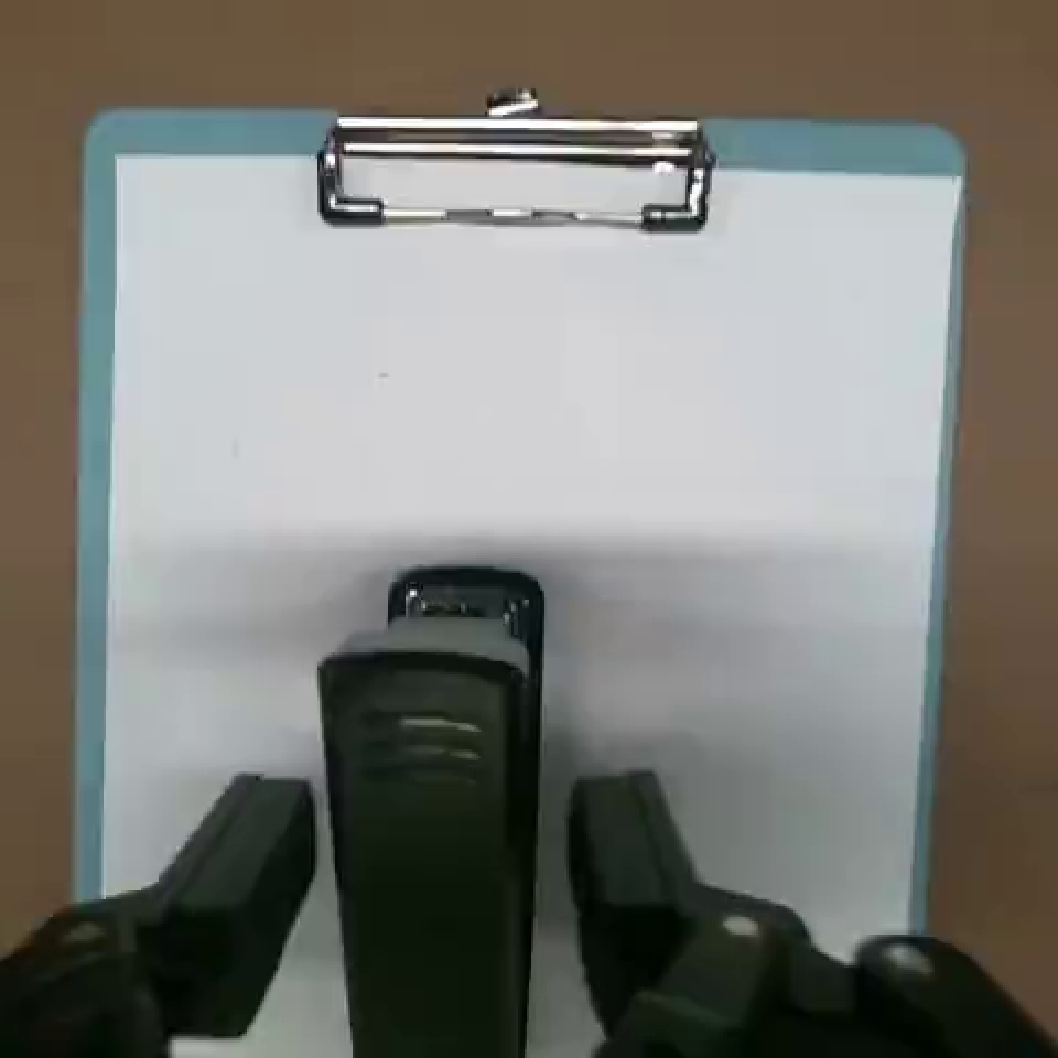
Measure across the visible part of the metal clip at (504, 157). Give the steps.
Real size ≈ 9.5 cm
Opposite edges: (318, 153), (712, 163)
Size in the image = √((712 − 318)² + (163 − 153)²) = 394 px
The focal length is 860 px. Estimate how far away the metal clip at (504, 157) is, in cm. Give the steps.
Distance from the camera = focal length × real size ÷ size in the image = 860 × 9.5 ÷ 394 = 20.7 cm
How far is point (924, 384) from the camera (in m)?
0.211
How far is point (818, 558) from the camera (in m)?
0.213
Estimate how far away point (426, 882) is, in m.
0.150
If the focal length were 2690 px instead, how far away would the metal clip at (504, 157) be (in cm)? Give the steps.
Distance from the camera = focal length × real size ÷ size in the image = 2690 × 9.5 ÷ 394 = 64.9 cm
